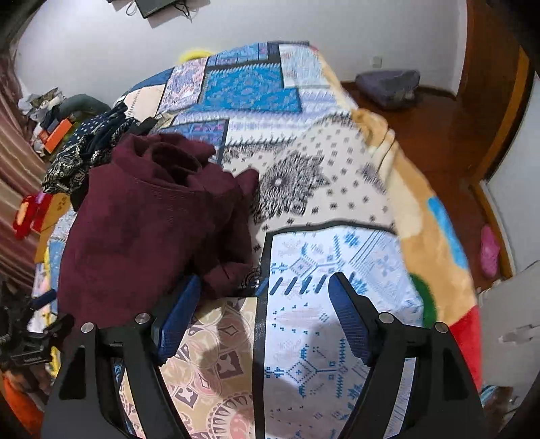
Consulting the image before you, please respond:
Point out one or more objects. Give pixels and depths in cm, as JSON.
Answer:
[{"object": "blue patchwork-print bedspread", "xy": [304, 189], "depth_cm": 19.0}]

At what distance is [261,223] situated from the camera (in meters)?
0.185

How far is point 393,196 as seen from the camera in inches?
7.65

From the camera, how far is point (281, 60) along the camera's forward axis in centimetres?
47.3

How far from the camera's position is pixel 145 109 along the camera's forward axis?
0.508 metres

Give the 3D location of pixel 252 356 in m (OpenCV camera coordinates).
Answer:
(-0.007, 0.084, 0.113)

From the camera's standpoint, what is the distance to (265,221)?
0.186 m

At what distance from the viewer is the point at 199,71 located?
0.490 m

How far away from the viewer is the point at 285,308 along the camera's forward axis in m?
0.126

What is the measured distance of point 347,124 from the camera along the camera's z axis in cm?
25.1

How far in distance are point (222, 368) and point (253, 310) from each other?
1.86 inches

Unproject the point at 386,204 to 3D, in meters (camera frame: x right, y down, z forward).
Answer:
(0.120, -0.019, 0.176)

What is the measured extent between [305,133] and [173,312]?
263 millimetres

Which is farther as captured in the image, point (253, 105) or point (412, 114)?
point (412, 114)

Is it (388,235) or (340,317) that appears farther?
(388,235)

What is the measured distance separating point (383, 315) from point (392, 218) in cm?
13.2

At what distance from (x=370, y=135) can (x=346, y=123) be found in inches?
1.54

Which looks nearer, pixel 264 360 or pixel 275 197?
pixel 264 360
